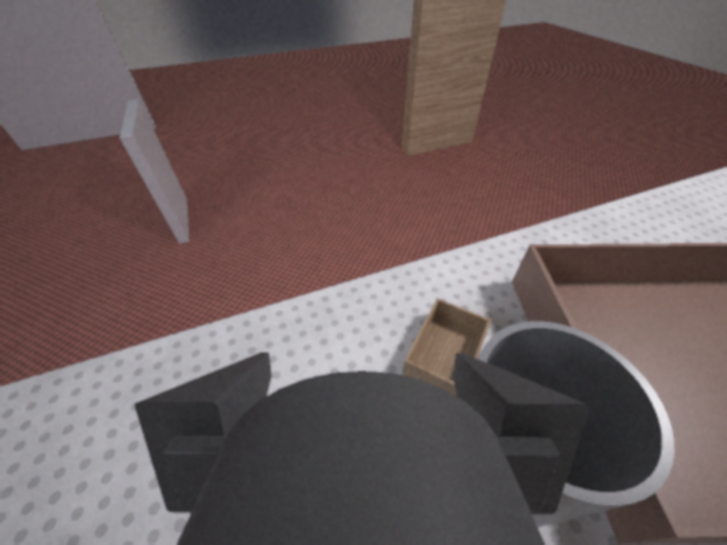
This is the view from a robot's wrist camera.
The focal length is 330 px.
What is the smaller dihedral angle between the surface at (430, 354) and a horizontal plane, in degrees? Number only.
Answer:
0
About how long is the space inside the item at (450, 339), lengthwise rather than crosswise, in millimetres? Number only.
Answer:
72
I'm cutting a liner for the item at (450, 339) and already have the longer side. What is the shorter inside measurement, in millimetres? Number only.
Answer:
48
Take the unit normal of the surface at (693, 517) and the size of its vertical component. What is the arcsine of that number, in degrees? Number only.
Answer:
90
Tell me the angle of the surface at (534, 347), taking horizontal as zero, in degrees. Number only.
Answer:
90
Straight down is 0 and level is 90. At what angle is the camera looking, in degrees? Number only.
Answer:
42
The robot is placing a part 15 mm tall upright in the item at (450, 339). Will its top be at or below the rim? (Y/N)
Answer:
Y
